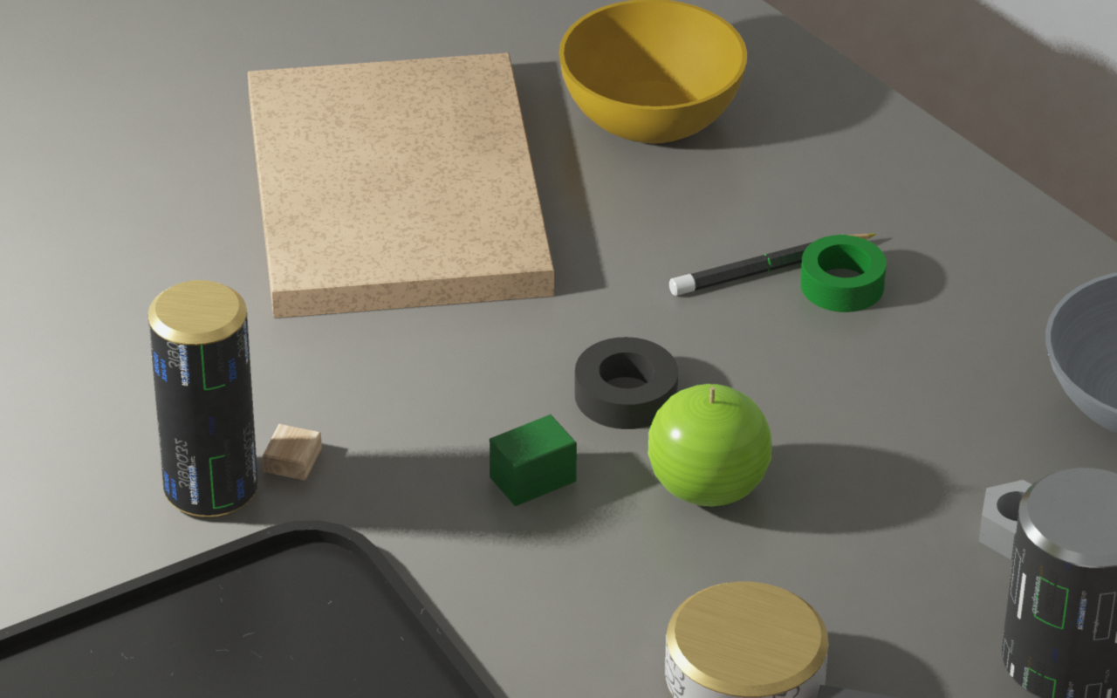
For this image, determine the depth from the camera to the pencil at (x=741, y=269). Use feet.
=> 7.1 ft
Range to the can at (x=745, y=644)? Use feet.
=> 6.1 ft
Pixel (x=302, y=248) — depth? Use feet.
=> 7.0 ft
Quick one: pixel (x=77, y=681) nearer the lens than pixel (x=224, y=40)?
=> yes
